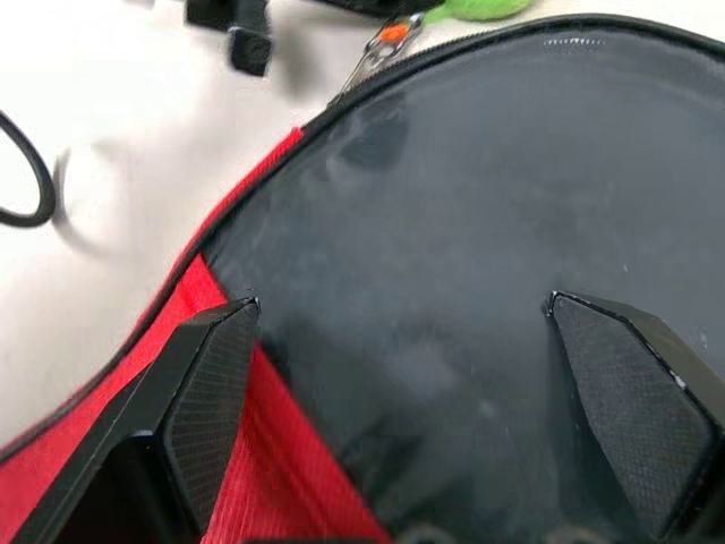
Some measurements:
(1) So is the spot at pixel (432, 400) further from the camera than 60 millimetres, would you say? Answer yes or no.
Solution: Yes.
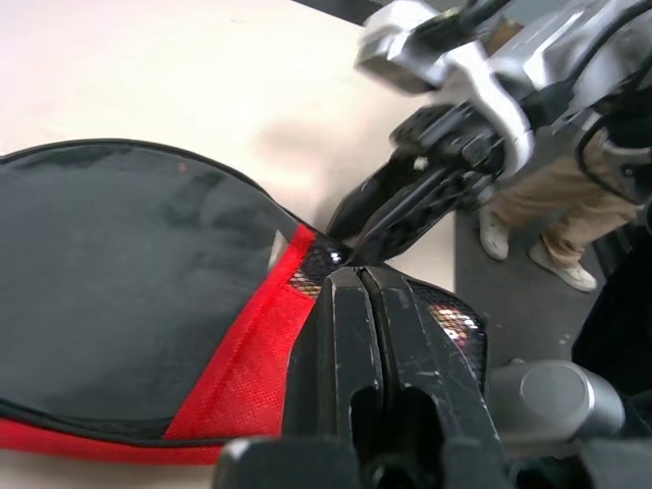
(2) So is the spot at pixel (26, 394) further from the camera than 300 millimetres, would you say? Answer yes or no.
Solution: No.
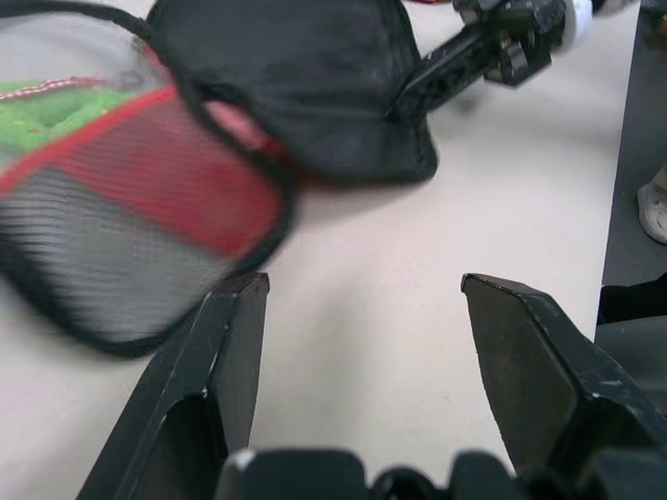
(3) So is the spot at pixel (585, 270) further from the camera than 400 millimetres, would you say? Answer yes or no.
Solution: No.
